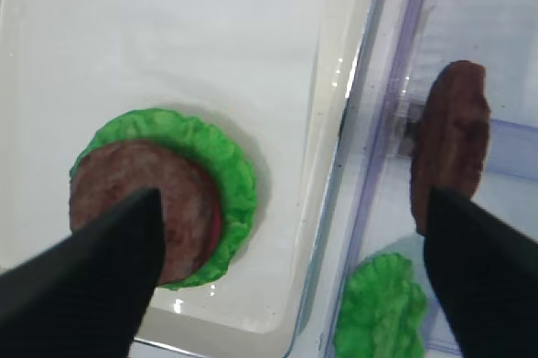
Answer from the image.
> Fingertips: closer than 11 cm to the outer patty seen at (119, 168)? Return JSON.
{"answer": false}
